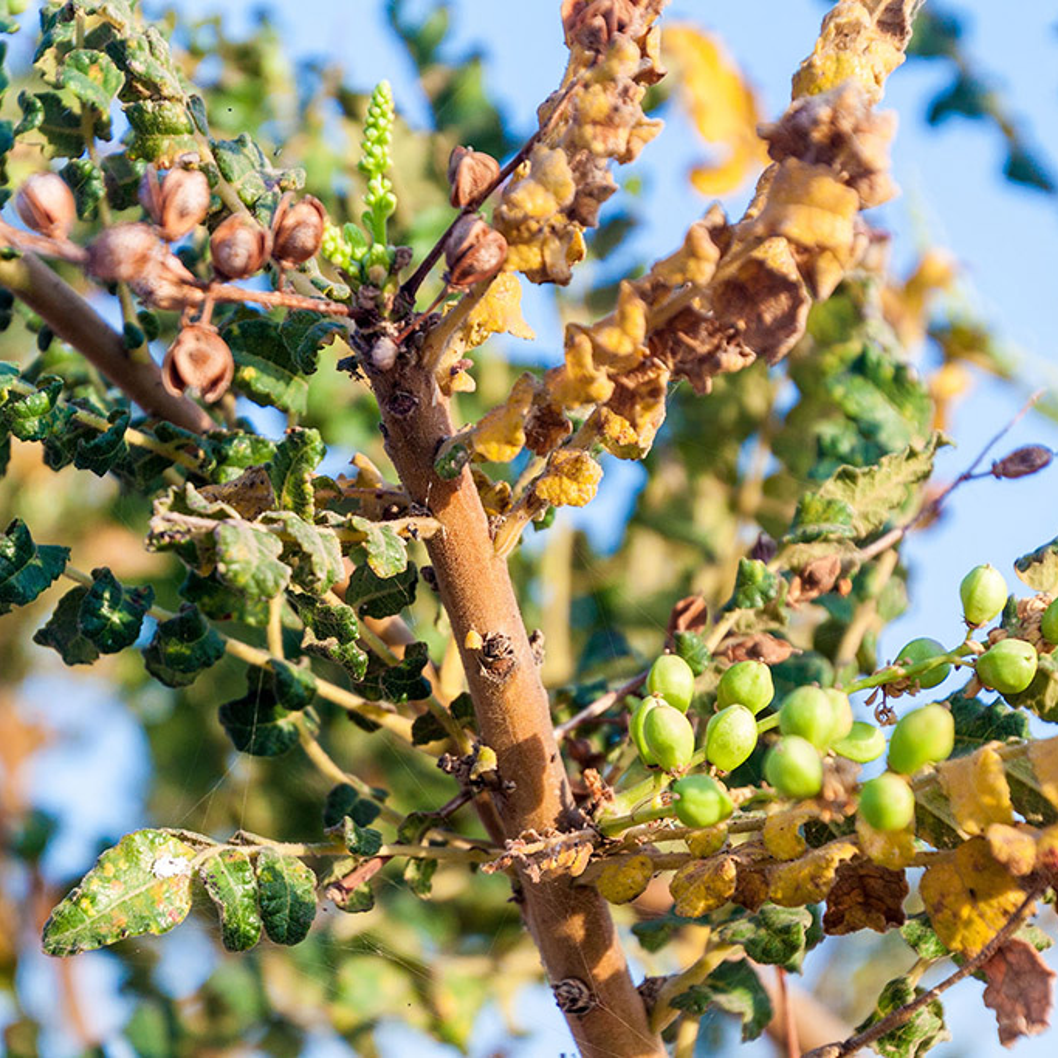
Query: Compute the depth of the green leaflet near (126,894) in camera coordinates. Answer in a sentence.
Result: It's roughly 13.7 inches from the lens.
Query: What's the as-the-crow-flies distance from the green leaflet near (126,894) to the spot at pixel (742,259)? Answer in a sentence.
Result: My estimate is 5.6 inches.
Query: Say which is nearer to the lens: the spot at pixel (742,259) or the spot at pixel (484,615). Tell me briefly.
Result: The spot at pixel (742,259), I think.
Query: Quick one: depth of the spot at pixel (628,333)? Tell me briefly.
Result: Around 12.3 inches.
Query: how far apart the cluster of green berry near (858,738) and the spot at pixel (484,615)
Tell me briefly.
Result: ~2.6 inches
